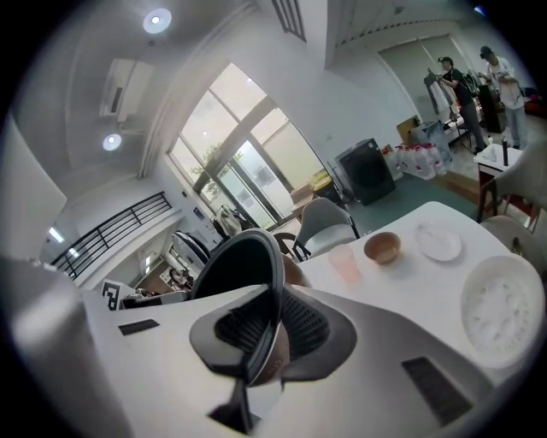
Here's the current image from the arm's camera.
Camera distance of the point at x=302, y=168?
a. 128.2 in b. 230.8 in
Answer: a
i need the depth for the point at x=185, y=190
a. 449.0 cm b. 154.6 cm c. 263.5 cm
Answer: a
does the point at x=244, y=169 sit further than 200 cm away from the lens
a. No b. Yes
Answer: b
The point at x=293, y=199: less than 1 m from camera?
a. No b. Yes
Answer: a
